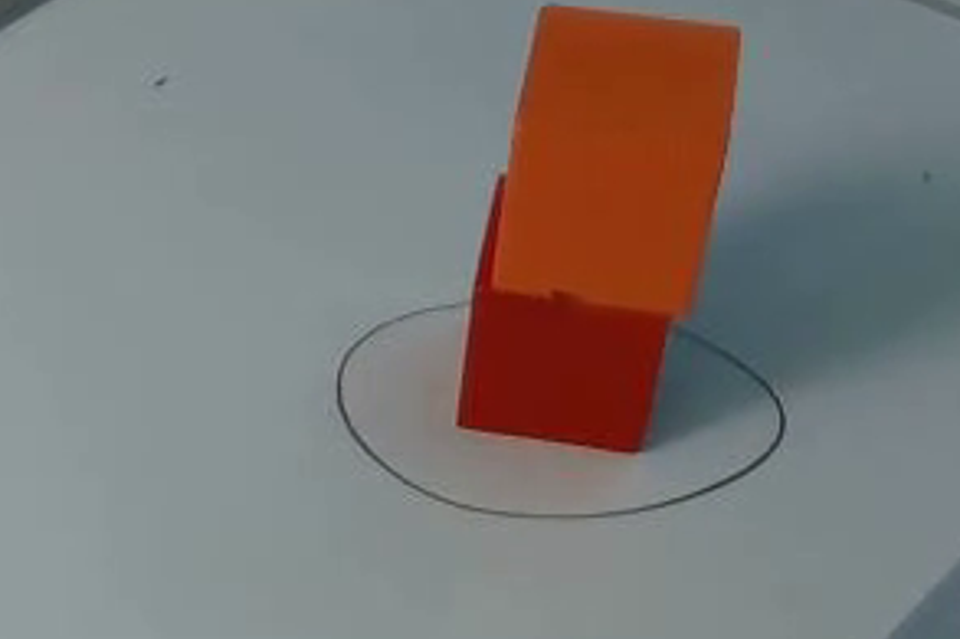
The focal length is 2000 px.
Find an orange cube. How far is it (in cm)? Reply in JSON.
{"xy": [624, 155], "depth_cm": 46.7}
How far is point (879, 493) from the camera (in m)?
0.527
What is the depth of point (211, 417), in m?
0.549
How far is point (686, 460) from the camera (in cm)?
53.4
